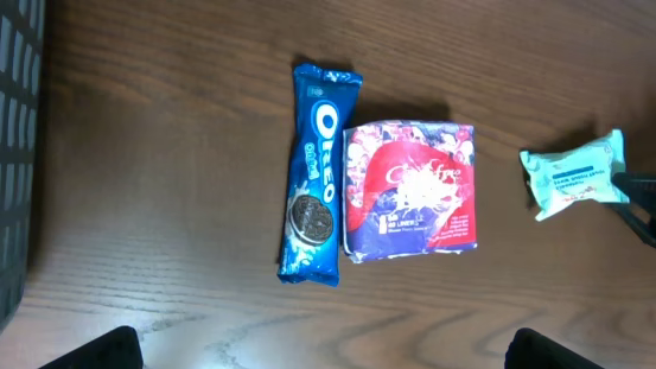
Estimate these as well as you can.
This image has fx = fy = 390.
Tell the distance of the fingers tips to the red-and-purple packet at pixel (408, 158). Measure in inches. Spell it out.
eleven inches
